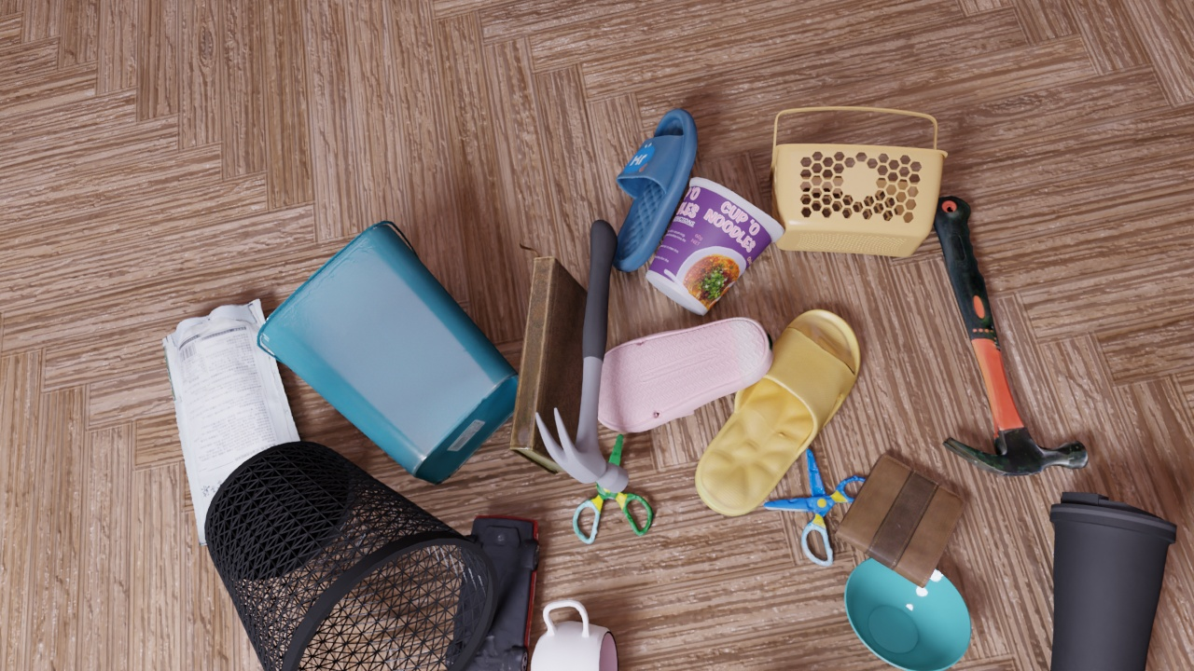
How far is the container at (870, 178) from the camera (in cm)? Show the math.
Edges: (771, 178), (942, 178)
True size parallel to the image plane ≈ 19.5 cm
Size in pixels = 942 - 771 = 171 px
Focal length ≈ 860 px
Depth = focal length * true size / size in pixels = 860 * 19.5 / 171 = 98.1 cm
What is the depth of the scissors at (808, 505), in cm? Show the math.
Edges: (860, 476), (813, 563)
True size parallel to the image plane ≈ 10.6 cm
Size in pixels = sqrt((860 - 813)^2 + (563 - 476)^2) = 99 px
Depth = focal length * true size / size in pixels = 860 * 10.6 / 99 = 92.1 cm
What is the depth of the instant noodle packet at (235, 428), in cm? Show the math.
Edges: (165, 336), (204, 544)
True size parallel to the image plane ≈ 25.4 cm
Size in pixels = sqrt((204 - 165)^2 + (544 - 336)^2) = 212 px
Depth = focal length * true size / size in pixels = 860 * 25.4 / 212 = 103.0 cm
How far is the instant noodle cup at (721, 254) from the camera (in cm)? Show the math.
Edges: (742, 197), (674, 301)
True size parallel to the image plane ≈ 14.2 cm
Size in pixels = sqrt((742 - 674)^2 + (301 - 197)^2) = 124 px
Depth = focal length * true size / size in pixels = 860 * 14.2 / 124 = 98.5 cm
